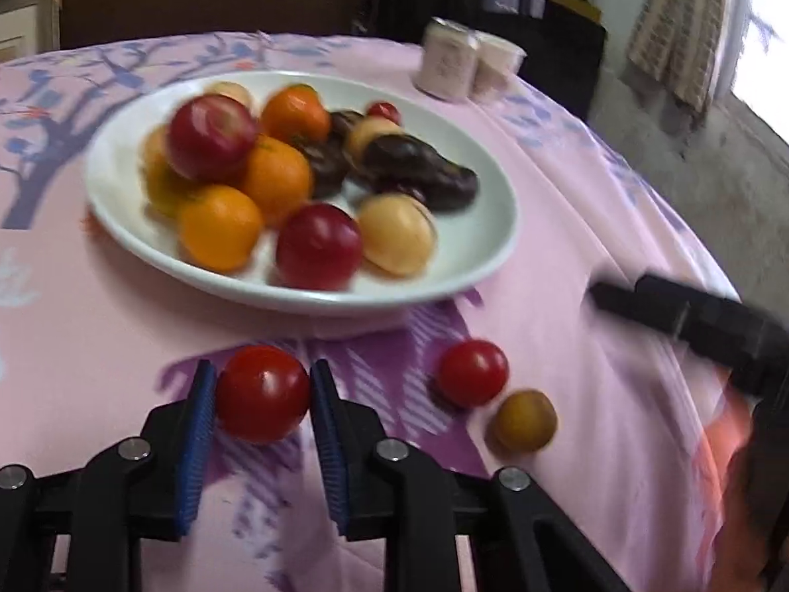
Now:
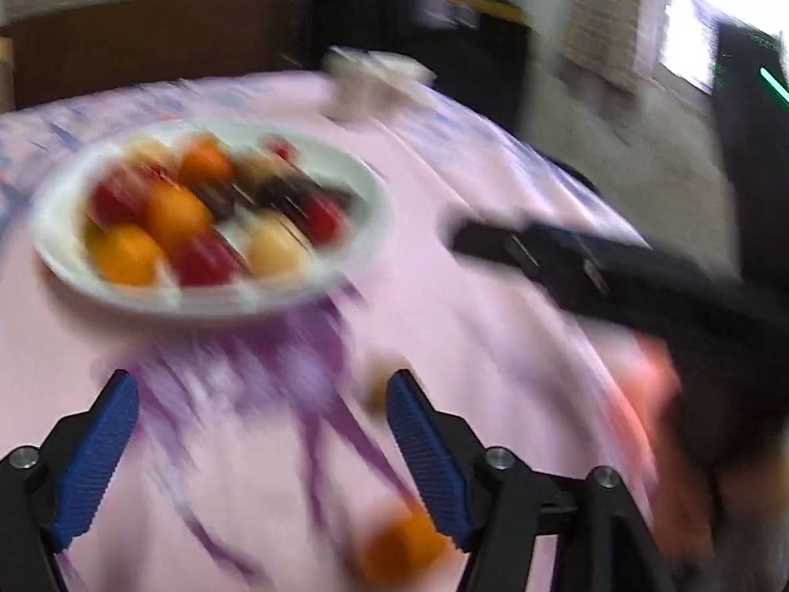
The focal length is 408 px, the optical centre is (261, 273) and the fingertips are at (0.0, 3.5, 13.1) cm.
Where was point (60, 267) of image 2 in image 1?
[119, 227]
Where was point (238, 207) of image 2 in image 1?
[345, 174]
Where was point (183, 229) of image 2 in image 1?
[285, 192]
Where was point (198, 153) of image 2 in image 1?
[300, 104]
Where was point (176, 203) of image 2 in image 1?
[282, 160]
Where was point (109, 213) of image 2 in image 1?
[201, 164]
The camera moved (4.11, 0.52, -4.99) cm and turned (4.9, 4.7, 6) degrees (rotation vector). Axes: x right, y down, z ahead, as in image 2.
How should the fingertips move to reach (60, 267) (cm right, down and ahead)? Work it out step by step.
Same point in image 1: (119, 227)
Lens distortion: too large to triangulate
Estimated depth ~ 20.9 cm
Right of the camera ~ -11.2 cm
Down from the camera ~ -0.3 cm
Offset = (right, down, depth) - fingertips = (-11.2, -0.3, 20.9) - (0.0, 3.5, 13.1) = (-11.2, -3.8, 7.8) cm
Between the fingers? no
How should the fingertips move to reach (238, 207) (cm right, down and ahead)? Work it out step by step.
Same point in image 1: (345, 174)
Lens distortion: small
Corrected for the turn = (345, 174) rotated by (-4.9, -4.7, -6) degrees = (301, 205)
Disparity in x = 301 - 238 = 63 px
Pixels from centre = 301 - 261 = 40 px
Depth = (focal length * move right - pixels from centre * move ahead) / disparity = (408 * 4.11 - 40 * (-4.99)) / 63 = (1676.88 - (-199.6)) / 63 = 1876.48 / 63 = 29.8 cm
Right of the camera = (x - centre x) * depth / focal length = (238 - 261) * 29.8 / 408 = -1.7 cm
Down from the camera = (y - centre y) * depth / focal length = (207 - 273) * 29.8 / 408 = -4.8 cm
Offset = (right, down, depth) - fingertips = (-1.7, -4.8, 29.8) - (0.0, 3.5, 13.1) = (-1.7, -8.3, 16.7) cm
Between the fingers? no
